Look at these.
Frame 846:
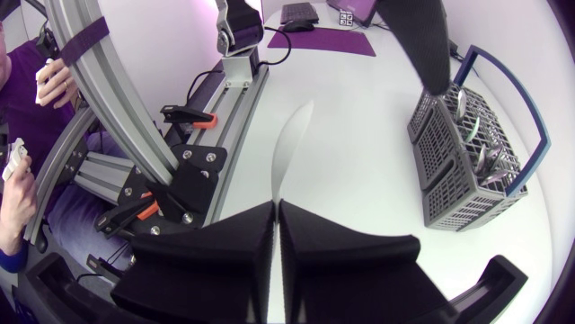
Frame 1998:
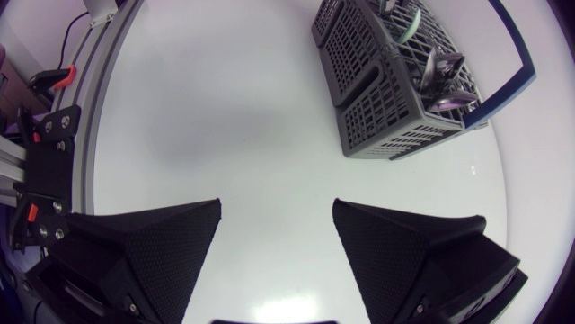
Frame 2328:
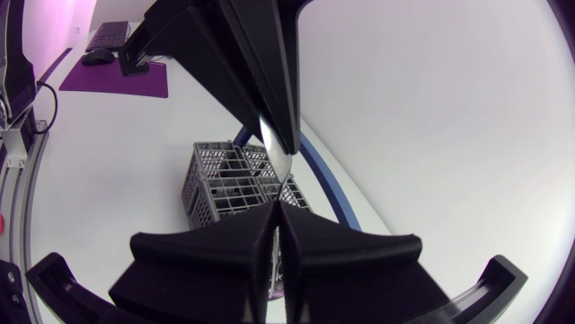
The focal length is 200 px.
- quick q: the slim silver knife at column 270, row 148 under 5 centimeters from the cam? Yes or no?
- no
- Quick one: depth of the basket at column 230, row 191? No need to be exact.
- 24 centimeters
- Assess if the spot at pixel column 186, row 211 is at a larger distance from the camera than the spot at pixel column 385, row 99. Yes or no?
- no
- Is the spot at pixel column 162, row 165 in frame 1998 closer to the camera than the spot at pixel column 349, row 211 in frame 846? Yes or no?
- yes
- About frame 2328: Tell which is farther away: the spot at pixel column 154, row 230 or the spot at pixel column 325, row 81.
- the spot at pixel column 325, row 81
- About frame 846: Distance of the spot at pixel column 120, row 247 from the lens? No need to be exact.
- 22 centimeters
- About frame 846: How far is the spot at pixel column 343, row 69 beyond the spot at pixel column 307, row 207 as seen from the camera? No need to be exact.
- 22 centimeters
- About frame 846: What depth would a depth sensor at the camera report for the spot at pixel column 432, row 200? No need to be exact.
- 22 centimeters
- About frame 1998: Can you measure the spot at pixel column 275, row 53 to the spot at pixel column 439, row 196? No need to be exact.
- 32 centimeters
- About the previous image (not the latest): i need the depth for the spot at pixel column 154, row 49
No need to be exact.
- 22 centimeters
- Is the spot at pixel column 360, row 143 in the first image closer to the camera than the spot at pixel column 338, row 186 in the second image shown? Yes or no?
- no
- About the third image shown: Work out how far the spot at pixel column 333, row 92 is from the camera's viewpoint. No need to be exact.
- 78 centimeters
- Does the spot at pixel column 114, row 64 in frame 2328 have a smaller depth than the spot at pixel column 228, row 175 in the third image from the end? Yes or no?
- no
